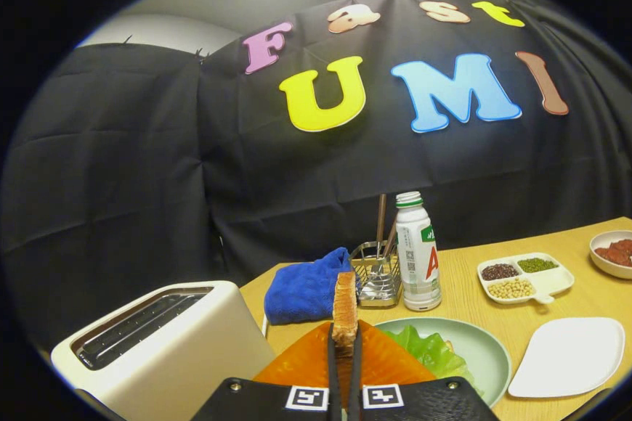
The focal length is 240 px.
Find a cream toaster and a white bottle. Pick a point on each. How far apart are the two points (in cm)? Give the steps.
Cream toaster: pixel (165, 348), depth ≈ 9.3 cm
White bottle: pixel (418, 254), depth ≈ 33.0 cm
Gap across the image ≈ 21.6 cm
Depth gap = 33.0 − 9.3 = 23.7 cm
Distance = √(gap across the image² + depth gap²) = √(21.6² + 23.7²) = 32.1 cm
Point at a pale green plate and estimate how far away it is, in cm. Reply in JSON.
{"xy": [488, 356], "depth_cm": 18.5}
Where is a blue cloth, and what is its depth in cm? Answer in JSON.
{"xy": [305, 289], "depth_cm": 40.9}
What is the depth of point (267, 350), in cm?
19.4
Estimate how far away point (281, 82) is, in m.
0.726
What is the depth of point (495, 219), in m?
0.614
